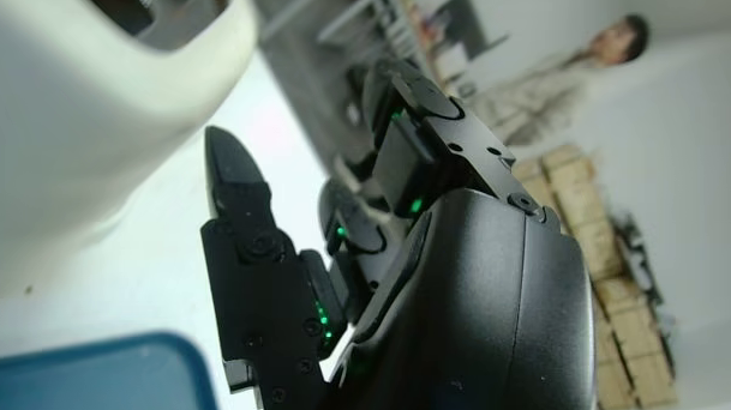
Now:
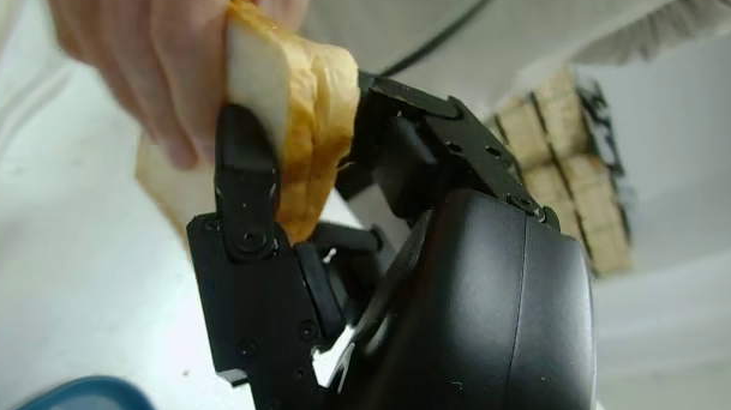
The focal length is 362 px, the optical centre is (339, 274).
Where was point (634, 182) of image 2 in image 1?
[673, 311]
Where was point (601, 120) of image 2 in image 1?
[636, 247]
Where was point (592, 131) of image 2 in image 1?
[626, 257]
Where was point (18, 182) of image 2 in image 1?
[154, 192]
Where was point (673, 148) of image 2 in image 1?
[712, 281]
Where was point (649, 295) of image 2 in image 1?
out of view
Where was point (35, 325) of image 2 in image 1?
[142, 288]
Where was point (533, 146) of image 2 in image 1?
hidden
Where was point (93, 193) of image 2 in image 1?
[197, 212]
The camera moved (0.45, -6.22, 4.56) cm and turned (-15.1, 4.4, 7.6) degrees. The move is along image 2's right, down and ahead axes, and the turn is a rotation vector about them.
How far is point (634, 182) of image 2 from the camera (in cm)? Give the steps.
Match in image 1: (673, 311)
Lens distortion: small
Corrected for the turn = (673, 311) rotated by (15.1, -4.4, -7.6) degrees = (627, 175)
Shift in x = 627 - 634 = -7 px, too small to triangulate
Depth by eye ≈ 287.3 cm
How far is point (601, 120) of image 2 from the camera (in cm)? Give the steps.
Match in image 1: (636, 247)
Lens distortion: small
Corrected for the turn = (636, 247) rotated by (15.1, -4.4, -7.6) degrees = (598, 113)
Shift in y = 113 - 120 = -7 px, too small to triangulate
Depth by eye ≈ 253.1 cm
